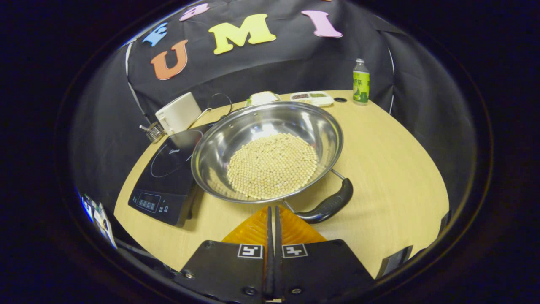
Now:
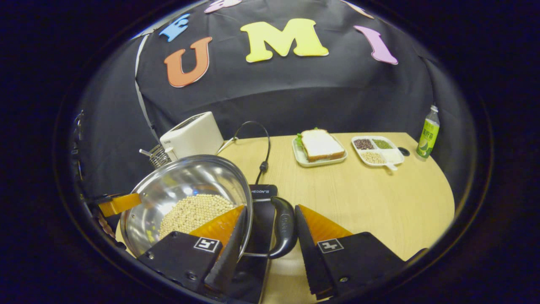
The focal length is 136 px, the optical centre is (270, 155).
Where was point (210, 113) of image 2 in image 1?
[189, 93]
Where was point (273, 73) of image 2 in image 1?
[235, 59]
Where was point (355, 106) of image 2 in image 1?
[303, 73]
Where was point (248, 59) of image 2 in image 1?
[215, 52]
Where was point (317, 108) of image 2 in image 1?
[271, 79]
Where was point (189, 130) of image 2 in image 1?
[175, 104]
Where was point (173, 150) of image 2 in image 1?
[164, 118]
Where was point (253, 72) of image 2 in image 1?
[220, 60]
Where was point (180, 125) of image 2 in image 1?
[168, 104]
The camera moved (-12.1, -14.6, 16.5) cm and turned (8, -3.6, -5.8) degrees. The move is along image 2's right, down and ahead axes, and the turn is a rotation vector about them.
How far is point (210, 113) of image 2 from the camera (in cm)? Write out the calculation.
Match in image 1: (189, 93)
Lens distortion: too large to triangulate
Depth ≈ 44.9 cm
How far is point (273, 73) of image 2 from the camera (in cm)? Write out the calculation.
Match in image 1: (235, 59)
Lens distortion: too large to triangulate
Depth ≈ 48.7 cm
